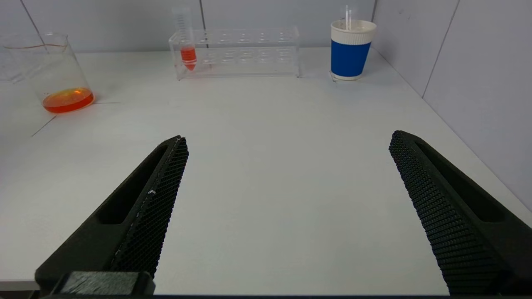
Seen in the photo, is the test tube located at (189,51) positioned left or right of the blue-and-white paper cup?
left

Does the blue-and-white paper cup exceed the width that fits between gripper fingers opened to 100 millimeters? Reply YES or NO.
NO

